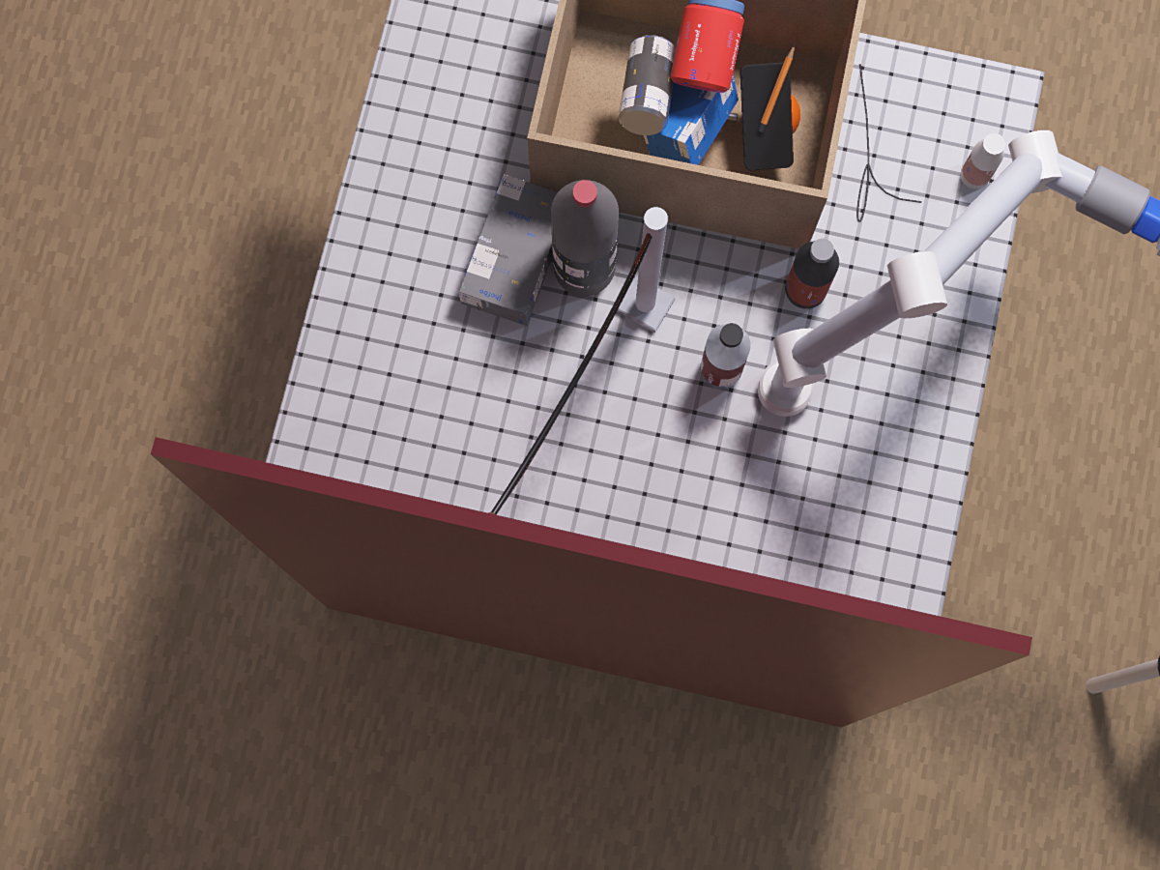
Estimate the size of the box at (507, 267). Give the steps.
Physical size ≈ 19.2 cm
Opposite edges: (491, 313), (538, 185)
Size in pixels = √((538 − 491)² + (313 − 185)²) = 136 px
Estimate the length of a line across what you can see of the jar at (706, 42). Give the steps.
Physical size ≈ 7.9 cm
Opposite edges: (679, 36), (738, 49)
Size in pixels = √((738 − 679)² + (49 − 36)²) = 60 px
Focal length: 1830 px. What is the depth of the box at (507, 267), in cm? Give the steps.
Depth = focal length × physical size / size in pixels = 1830 × 19.2 / 136 = 258.4 cm
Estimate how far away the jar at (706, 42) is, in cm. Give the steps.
Depth = focal length × physical size / size in pixels = 1830 × 7.9 / 60 = 240.9 cm
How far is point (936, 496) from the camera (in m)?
2.524
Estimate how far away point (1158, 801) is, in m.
3.322
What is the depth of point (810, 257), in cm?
243.0
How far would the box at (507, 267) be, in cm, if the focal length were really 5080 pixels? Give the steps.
Depth = focal length × physical size / size in pixels = 5080 × 19.2 / 136 = 717.2 cm
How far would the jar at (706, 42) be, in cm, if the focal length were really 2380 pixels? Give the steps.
Depth = focal length × physical size / size in pixels = 2380 × 7.9 / 60 = 313.4 cm
